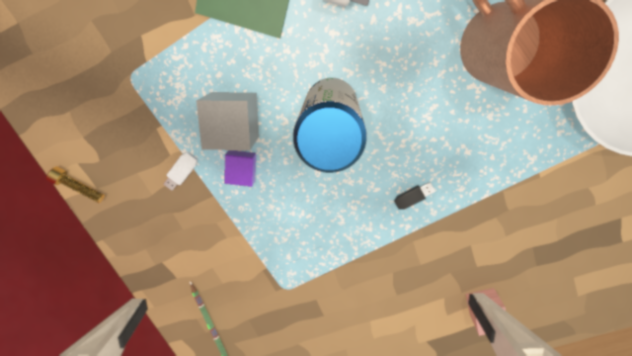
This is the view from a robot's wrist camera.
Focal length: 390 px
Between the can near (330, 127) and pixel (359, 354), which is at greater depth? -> Pixel (359, 354)
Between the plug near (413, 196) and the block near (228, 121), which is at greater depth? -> The plug
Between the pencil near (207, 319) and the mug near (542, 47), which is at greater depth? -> The pencil
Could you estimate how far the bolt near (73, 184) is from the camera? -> Roughly 43.5 cm
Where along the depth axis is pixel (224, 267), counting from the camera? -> Roughly 48.2 cm
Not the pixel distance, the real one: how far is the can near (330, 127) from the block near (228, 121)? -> Roughly 13.0 cm
